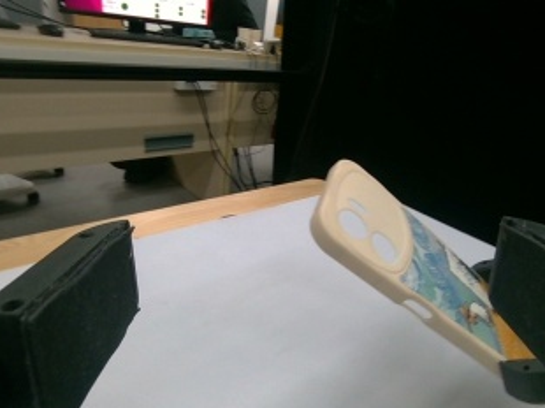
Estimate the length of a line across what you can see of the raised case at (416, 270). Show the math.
True size ≈ 12.9 cm
Endpoints: (324, 193), (502, 342)
Size in the image = √((502 − 324)² + (342 − 193)²) = 232 px
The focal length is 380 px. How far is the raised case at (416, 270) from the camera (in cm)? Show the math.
Distance from the camera = focal length × true size ÷ size in the image = 380 × 12.9 ÷ 232 = 21.1 cm
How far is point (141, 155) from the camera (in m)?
1.525
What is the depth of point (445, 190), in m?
1.332
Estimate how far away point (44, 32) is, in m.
1.262
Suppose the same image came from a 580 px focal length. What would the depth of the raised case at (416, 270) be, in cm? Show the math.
Distance from the camera = focal length × true size ÷ size in the image = 580 × 12.9 ÷ 232 = 32.2 cm
